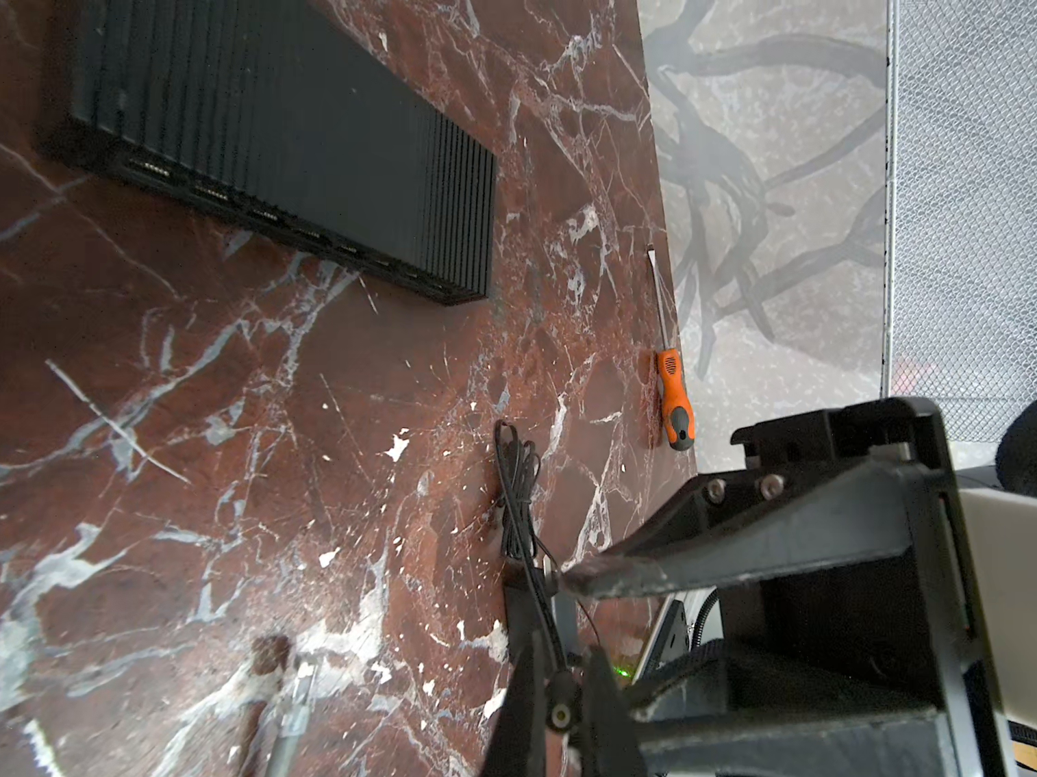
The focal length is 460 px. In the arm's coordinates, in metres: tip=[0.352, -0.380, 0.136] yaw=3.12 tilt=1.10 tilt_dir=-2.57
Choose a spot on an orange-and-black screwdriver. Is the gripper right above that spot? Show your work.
Orange-and-black screwdriver: pixel (677, 406)
Where the gripper would land: (253, 581)
Gap right in the picture: about 0.382 m
Gap up in the picture: about 0.074 m
Picture right, in the arm's axes = (cos(yaw), sin(yaw)) = (cos(3.12), sin(3.12)) = (-1.000, 0.022)
Picture up, in the arm's axes = (-sin(yaw), cos(yaw)) = (-0.022, -1.000)
Move = gap right * picture right + gap up * picture up = 0.382 * (-1.000, 0.022) + 0.074 * (-0.022, -1.000) = (-0.384, -0.066) m
Target = tip + move = (0.352, -0.380) + (-0.384, -0.066) = (-0.032, -0.446) m
Length of the move = sqrt((-0.384)^2 + (-0.066)^2) = 0.390 m
Lined up (within 0.02 m)? 0.390 >= 0.02, so no
